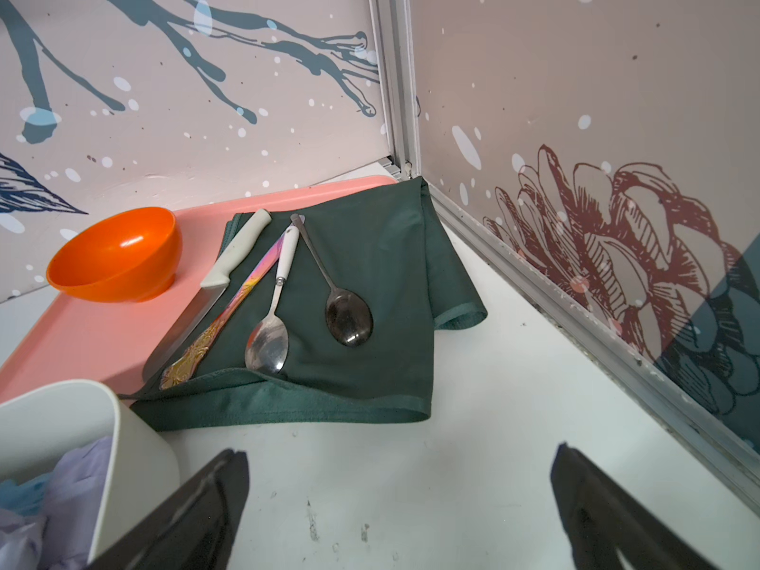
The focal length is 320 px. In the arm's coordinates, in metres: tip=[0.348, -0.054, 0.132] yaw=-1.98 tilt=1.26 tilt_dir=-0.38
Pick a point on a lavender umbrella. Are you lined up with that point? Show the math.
Lavender umbrella: pixel (71, 493)
Spot straight below the gripper: (418, 543)
Offset right in the image ≈ -0.162 m
Offset up in the image ≈ 0.008 m
Image right, in the arm's axes = (cos(yaw), sin(yaw)) = (cos(-1.98), sin(-1.98)) = (-0.398, -0.917)
Image up, in the arm's axes = (-sin(yaw), cos(yaw)) = (0.917, -0.398)
Move = offset right · image right + offset up · image up = -0.162 · (-0.398, -0.917) + 0.008 · (0.917, -0.398) = (0.072, 0.145) m
Goal = tip + move = (0.348, -0.054) + (0.072, 0.145) = (0.420, 0.091) m
Distance to move = √(0.072² + 0.145²) = 0.162 m
Lined up (within 0.02 m)? 0.162 ≥ 0.02, so no
